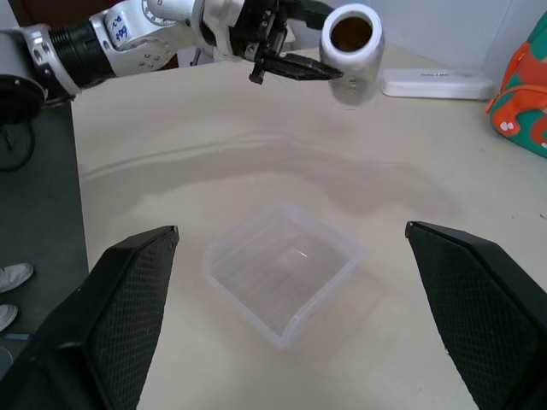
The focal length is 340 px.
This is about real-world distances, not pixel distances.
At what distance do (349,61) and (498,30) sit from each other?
24.75 inches

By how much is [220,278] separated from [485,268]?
0.267 meters

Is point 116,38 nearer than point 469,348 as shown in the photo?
No

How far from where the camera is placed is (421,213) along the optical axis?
387mm

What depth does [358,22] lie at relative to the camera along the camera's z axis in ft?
0.854

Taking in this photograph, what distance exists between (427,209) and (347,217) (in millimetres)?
99

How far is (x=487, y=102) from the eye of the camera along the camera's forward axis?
62.6cm

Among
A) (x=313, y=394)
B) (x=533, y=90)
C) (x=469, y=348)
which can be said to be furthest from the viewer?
(x=533, y=90)

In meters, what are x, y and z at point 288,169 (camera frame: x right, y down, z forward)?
(0.026, -0.043, 0.444)

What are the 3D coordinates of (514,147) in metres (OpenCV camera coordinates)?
(0.371, -0.084, 0.508)

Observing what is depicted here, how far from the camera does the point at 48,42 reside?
0.288 m

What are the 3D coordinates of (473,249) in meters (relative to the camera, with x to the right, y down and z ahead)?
(0.045, 0.010, 0.073)

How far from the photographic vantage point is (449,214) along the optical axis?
0.387 metres

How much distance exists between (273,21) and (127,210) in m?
0.250

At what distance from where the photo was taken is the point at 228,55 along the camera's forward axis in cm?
30.8

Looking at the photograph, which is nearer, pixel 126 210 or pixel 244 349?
pixel 244 349

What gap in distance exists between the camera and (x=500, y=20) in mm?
674

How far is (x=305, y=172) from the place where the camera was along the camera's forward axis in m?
0.442

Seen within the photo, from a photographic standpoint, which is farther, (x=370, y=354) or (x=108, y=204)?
(x=108, y=204)

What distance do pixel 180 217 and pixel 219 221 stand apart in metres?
0.044

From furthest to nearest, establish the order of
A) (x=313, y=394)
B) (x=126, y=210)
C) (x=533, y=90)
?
1. (x=533, y=90)
2. (x=126, y=210)
3. (x=313, y=394)

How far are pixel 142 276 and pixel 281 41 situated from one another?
0.273 metres

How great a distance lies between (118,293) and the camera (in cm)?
6.5
